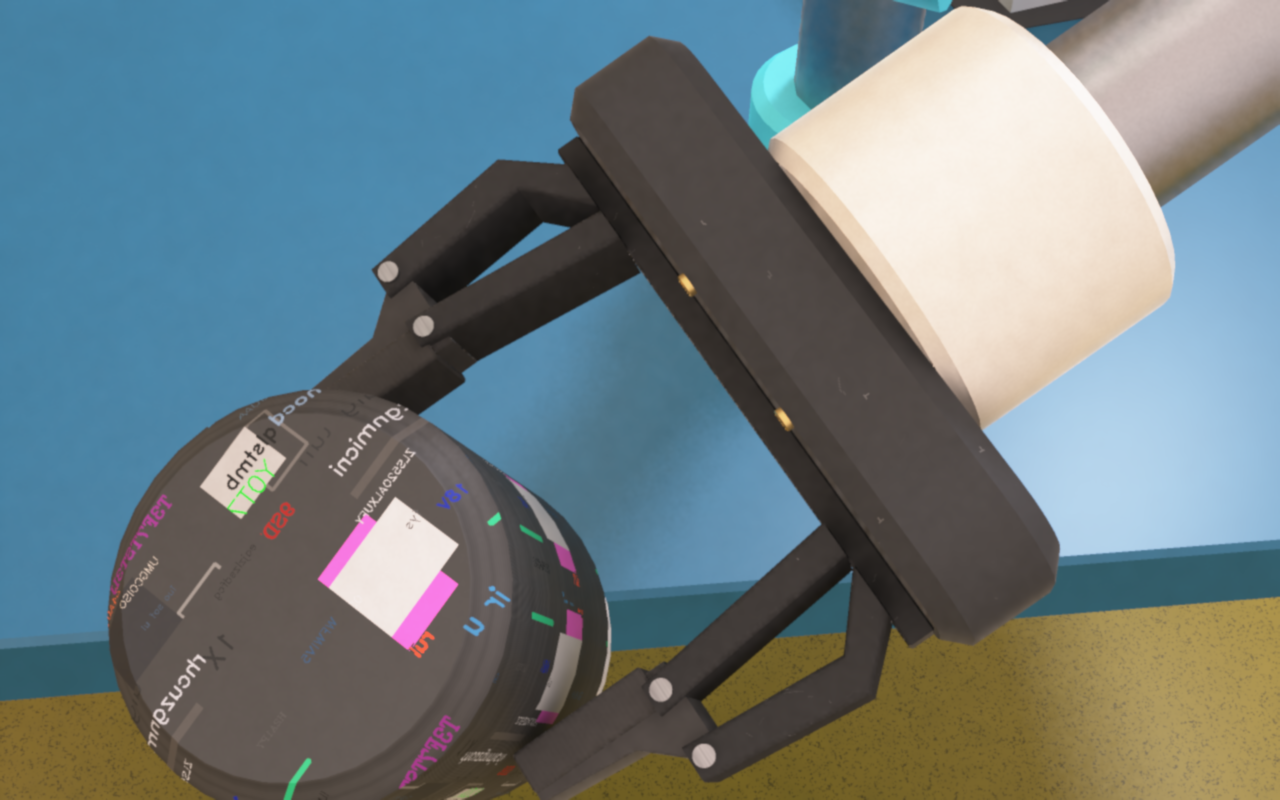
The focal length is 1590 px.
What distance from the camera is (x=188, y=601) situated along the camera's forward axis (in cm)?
28.5

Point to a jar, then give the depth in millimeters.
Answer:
(349, 609), 279 millimeters

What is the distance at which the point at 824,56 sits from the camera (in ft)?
1.768

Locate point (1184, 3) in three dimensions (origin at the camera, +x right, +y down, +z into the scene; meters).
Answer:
(0.107, -0.078, 0.312)

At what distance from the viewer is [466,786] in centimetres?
31.5

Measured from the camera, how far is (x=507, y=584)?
0.281 metres

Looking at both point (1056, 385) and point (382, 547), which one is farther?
point (1056, 385)

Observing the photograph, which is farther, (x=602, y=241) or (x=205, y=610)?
(x=602, y=241)

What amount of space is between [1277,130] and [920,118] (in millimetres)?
371

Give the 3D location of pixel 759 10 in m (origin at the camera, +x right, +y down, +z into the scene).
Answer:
(0.050, -0.162, 0.661)

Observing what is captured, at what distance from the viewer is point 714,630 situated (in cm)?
30.9

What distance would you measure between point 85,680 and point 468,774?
19.5 cm

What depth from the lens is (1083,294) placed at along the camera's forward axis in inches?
11.89

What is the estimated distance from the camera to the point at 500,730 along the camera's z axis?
0.298 m

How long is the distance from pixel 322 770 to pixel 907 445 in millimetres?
120

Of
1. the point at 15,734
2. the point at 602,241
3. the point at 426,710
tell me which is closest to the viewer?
the point at 426,710

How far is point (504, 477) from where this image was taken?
0.319 meters

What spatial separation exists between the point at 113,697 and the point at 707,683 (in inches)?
42.27
